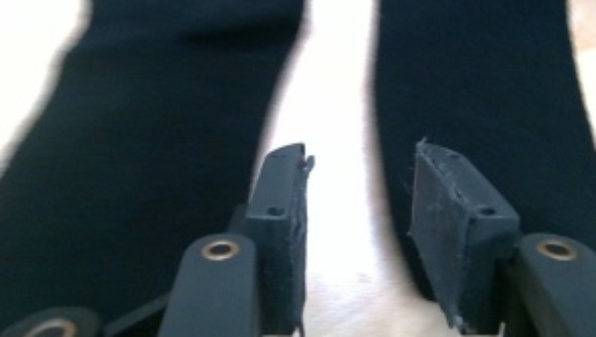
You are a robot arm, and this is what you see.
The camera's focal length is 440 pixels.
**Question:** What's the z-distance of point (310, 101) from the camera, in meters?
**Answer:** I'd say 0.164 m.

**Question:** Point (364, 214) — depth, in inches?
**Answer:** It's about 5.7 in away.

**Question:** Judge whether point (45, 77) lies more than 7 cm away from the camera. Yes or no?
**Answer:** Yes.

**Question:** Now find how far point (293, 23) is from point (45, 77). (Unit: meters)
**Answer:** Close to 0.097 m.

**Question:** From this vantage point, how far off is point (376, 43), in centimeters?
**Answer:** Roughly 17.6 cm.

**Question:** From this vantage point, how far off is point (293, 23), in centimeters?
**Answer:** 17.5 cm from the camera.

